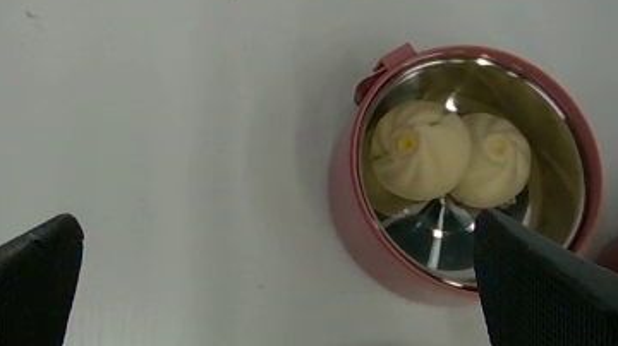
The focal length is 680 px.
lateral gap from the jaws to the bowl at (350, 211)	Right 4 cm.
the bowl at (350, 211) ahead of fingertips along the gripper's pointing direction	13 cm.
